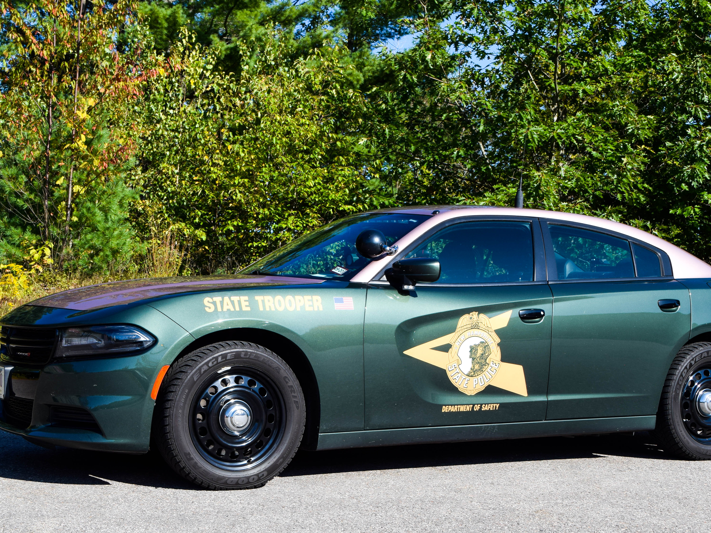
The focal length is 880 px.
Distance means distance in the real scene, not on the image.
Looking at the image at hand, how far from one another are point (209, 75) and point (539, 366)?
16.4 meters

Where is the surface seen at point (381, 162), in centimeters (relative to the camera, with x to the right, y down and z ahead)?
(42, -167, 1396)

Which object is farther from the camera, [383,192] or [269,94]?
[269,94]

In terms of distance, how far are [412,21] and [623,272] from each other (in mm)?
9215

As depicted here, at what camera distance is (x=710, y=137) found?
13.4 meters

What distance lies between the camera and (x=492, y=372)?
16.6 feet

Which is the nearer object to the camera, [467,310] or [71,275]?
[467,310]

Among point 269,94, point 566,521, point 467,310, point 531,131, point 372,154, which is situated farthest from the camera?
point 269,94

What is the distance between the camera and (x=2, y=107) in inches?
504

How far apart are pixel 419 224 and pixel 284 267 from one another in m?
0.91

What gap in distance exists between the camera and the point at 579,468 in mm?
5383

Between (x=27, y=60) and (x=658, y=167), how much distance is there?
32.8 ft

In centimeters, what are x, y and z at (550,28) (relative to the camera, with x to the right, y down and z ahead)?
(294, -359, 1311)

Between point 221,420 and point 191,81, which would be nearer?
point 221,420

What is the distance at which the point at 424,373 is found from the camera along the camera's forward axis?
4.88m

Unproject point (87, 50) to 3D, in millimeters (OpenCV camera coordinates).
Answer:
(-3914, -3169, 13006)

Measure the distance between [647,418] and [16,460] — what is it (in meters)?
3.85

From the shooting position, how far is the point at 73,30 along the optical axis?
12960 mm

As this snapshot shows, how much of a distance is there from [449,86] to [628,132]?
9.30ft

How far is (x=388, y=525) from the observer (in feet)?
13.0

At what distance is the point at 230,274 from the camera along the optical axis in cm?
555

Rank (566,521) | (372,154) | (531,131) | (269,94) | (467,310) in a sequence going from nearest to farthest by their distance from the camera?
(566,521) < (467,310) < (531,131) < (372,154) < (269,94)

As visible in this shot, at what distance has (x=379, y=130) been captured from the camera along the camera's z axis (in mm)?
13832
